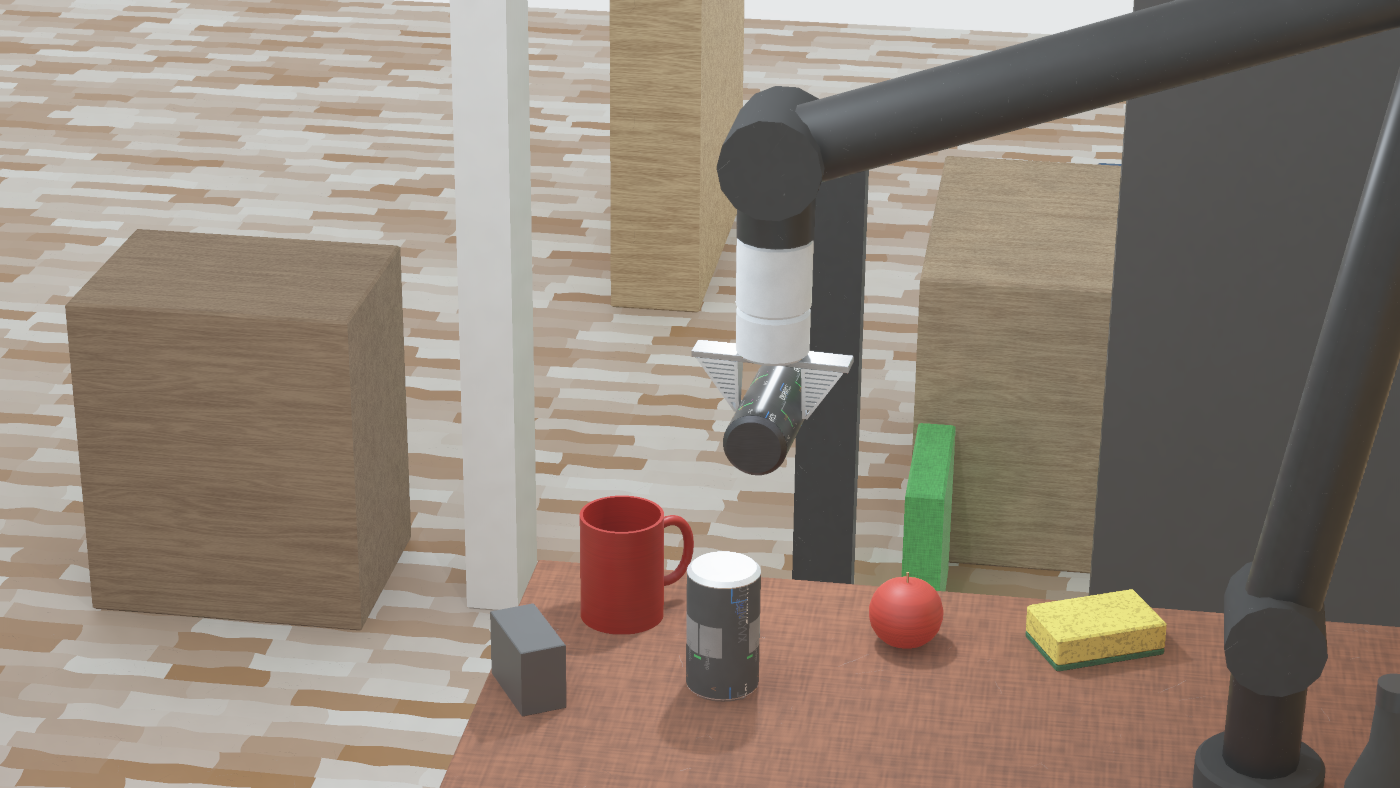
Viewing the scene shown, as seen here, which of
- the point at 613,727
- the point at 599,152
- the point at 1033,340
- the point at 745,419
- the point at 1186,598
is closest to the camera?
the point at 745,419

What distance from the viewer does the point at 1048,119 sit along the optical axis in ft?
7.01

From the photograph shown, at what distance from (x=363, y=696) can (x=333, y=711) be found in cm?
5.4

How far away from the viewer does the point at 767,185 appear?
2.17 m

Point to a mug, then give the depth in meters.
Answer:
(626, 563), 2.576 meters

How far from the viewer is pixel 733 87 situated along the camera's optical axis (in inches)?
207.11

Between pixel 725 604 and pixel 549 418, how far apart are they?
7.048 ft

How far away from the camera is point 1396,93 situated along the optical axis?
6.853 feet

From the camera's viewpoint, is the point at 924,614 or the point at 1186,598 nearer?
the point at 924,614

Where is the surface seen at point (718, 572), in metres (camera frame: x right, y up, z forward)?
(0.016, -0.158, 2.462)

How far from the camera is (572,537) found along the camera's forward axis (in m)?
4.19

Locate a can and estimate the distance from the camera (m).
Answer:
(765,421), 2.228 m

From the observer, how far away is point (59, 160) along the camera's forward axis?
18.721ft

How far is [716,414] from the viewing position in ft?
15.08

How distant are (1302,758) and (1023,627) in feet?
1.16

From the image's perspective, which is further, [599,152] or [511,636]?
[599,152]

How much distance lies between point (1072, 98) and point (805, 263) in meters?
0.26

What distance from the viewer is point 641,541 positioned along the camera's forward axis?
257.1 cm

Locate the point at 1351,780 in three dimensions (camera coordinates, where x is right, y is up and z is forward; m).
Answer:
(0.495, -0.294, 2.111)
